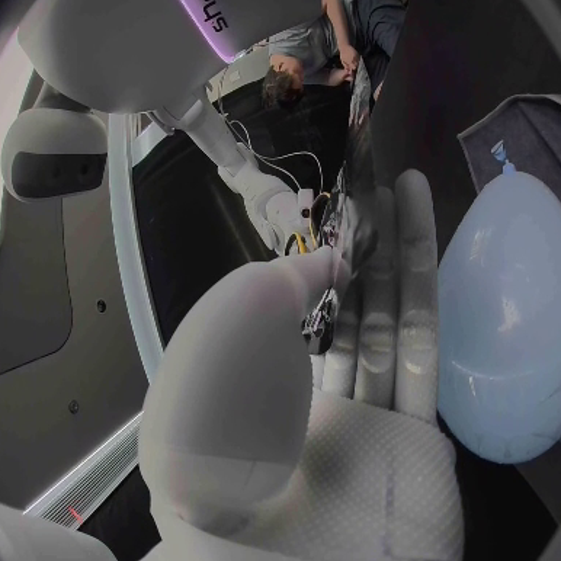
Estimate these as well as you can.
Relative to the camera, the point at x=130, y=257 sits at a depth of 144 centimeters.
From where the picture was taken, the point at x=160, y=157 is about 152 centimeters away.
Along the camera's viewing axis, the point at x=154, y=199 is 154 centimeters out.
